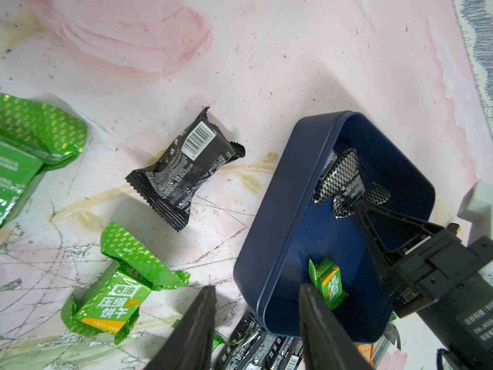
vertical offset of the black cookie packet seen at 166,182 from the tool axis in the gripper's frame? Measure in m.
up: 0.021

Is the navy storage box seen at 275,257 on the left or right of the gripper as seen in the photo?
right

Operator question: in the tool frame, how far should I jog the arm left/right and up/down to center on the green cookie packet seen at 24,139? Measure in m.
left: 0.139 / up: 0.053

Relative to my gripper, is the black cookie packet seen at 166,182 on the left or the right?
left

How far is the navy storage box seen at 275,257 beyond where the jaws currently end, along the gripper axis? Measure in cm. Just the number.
5.7

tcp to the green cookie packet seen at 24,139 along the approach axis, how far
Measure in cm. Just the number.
5.8

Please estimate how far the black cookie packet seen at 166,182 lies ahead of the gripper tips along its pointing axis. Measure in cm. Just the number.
6.7

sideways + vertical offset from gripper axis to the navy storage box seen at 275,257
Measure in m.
right: 0.014 / down: 0.036

